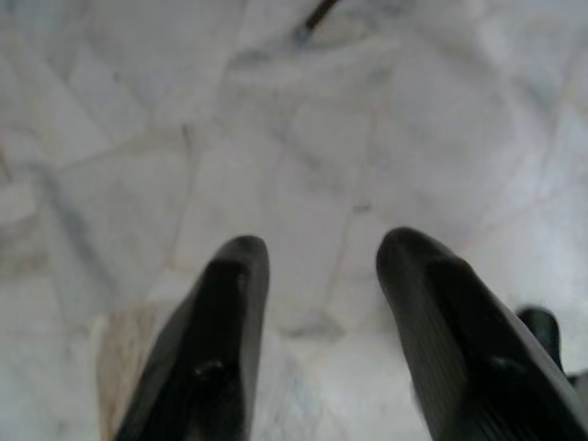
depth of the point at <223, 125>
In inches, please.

31.4

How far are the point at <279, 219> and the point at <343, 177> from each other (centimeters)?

14.7

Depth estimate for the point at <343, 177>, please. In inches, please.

28.2

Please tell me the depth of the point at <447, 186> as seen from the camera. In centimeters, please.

69.2

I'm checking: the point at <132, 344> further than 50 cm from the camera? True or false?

True.

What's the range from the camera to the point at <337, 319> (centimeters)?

70.4

